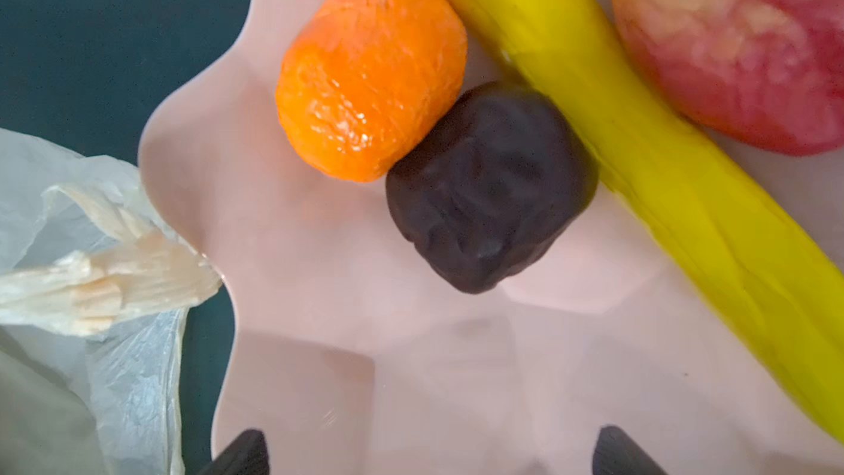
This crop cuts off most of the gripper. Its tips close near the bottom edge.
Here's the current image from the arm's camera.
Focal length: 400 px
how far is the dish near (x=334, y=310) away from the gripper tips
0.067 m
